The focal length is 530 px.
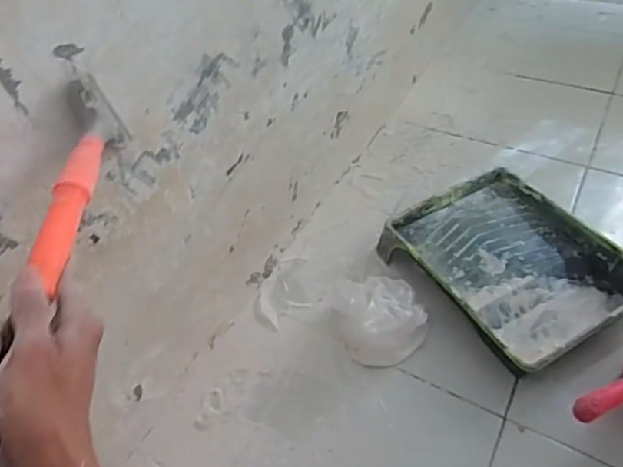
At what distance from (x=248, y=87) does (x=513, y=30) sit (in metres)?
1.089

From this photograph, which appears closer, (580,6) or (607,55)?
(607,55)

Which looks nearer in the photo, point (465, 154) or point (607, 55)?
point (465, 154)

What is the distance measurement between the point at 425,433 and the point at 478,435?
0.069 m

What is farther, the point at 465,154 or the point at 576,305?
the point at 465,154

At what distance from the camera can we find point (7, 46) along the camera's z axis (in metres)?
0.415

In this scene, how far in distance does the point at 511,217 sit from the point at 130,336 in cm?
67.9

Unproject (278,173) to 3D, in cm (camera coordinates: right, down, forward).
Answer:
(-5.7, -10.1, 89.9)

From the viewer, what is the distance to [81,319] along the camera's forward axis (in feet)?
1.158

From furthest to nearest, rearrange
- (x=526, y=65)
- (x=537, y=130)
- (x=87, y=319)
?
(x=526, y=65) > (x=537, y=130) > (x=87, y=319)

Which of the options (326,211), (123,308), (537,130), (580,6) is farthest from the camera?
(580,6)

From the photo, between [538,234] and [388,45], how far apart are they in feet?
1.650

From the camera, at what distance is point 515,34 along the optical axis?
1.500 meters

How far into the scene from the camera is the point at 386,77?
1.194 m

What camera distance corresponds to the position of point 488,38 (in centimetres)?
148.7

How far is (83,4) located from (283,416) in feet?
1.978

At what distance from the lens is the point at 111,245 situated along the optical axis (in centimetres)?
59.4

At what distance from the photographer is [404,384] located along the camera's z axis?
82.1 cm

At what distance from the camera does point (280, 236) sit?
0.969 meters

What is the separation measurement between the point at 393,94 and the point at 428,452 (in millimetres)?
804

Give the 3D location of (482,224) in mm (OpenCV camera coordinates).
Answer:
(304, -17, 976)

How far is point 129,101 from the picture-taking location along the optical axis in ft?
1.803

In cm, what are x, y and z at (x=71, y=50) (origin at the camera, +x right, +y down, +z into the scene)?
(-21.9, -16.7, 46.6)
